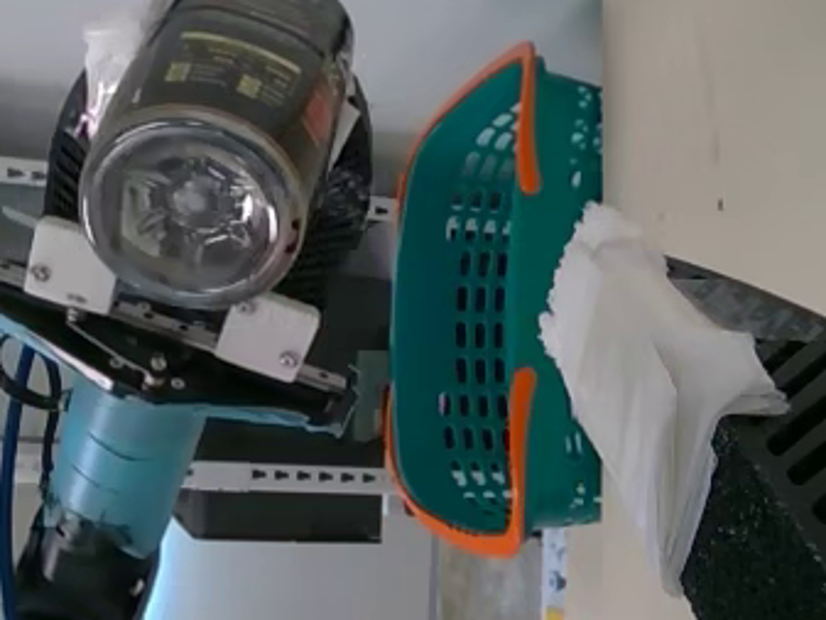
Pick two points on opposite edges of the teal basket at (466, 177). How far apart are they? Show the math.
True span ≈ 38.3 cm
Edge pixels: (492, 552), (495, 62)
Span in the image = √((495 - 492)² + (552 - 62)²) = 490 px
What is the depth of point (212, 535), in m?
1.322
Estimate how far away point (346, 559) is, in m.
2.742
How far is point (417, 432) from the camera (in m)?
0.901
